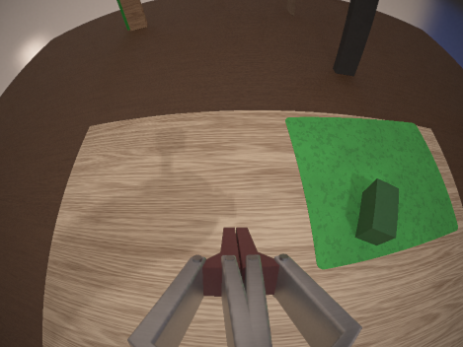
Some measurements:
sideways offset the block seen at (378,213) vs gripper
About 16.7 cm right, I think.

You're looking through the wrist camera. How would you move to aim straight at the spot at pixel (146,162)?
Shift it 11.7 cm left and 2.9 cm up.

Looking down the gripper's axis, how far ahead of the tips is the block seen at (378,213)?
5.4 cm from the fingertips.

